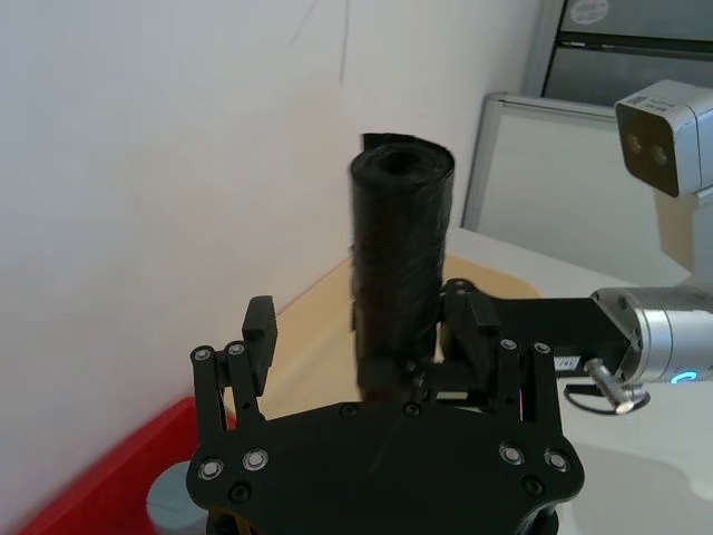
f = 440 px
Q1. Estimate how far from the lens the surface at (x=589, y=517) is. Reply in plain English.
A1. About 42.7 centimetres from the camera.

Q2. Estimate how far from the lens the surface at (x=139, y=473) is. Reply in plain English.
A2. About 36.0 centimetres from the camera.

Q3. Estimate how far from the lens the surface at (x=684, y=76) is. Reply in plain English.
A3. About 106.3 centimetres from the camera.

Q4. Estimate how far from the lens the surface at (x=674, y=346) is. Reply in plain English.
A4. About 22.8 centimetres from the camera.

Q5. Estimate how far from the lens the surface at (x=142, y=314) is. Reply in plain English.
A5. About 34.4 centimetres from the camera.

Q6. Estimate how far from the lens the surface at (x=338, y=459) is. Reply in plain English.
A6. About 10.3 centimetres from the camera.

